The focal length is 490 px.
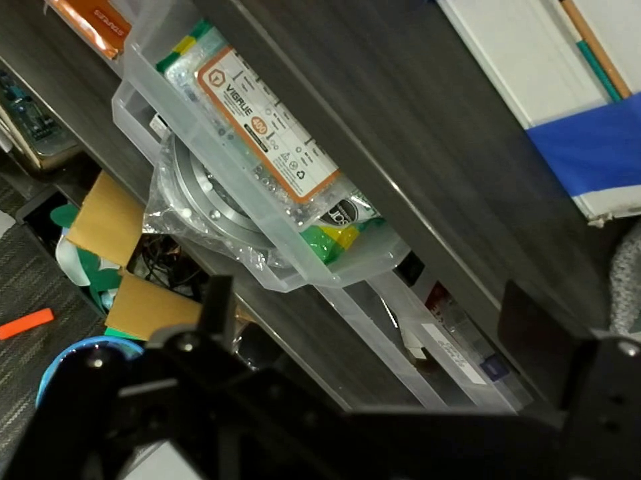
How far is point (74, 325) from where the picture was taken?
1.503 m

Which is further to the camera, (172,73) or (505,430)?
(172,73)

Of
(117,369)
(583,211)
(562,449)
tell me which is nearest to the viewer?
(562,449)

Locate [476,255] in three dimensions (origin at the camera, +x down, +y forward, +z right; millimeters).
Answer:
(8, 264, 81)

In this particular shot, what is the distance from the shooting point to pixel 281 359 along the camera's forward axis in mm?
902

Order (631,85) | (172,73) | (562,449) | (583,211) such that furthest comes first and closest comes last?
(172,73)
(583,211)
(631,85)
(562,449)

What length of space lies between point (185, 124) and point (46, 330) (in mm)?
1331

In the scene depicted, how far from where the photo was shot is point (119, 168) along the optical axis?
570 mm

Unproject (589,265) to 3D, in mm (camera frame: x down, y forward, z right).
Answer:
(14, 295, 154)

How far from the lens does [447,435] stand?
0.297 feet

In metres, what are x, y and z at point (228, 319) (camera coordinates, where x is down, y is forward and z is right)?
(0.021, 0.127, -0.024)

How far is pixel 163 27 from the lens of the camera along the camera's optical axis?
386 millimetres

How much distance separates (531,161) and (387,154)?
96 mm

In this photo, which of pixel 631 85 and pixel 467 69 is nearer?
pixel 631 85

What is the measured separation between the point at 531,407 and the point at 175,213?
0.432 m

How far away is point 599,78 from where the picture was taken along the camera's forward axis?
23.7 cm

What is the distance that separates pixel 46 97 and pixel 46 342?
1.171 metres

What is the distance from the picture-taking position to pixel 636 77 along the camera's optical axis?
0.747 ft

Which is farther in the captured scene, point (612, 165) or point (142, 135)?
point (142, 135)

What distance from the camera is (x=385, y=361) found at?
65.5 cm

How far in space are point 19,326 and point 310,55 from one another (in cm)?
154.4

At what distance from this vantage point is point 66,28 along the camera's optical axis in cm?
55.7

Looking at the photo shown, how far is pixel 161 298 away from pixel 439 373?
459 millimetres
